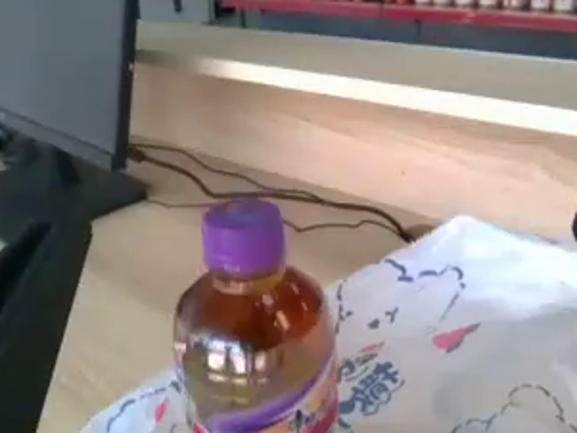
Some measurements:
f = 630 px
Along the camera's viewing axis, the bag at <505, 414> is 34.8 centimeters out.
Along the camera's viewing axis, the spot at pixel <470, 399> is 36.2 centimeters out.
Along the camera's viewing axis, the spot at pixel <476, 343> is 36.9 centimeters out.
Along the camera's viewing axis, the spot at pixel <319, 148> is 67.6 centimeters out.
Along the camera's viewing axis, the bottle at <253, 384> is 22.8 centimeters out.
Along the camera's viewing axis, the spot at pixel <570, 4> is 179.2 centimeters out.
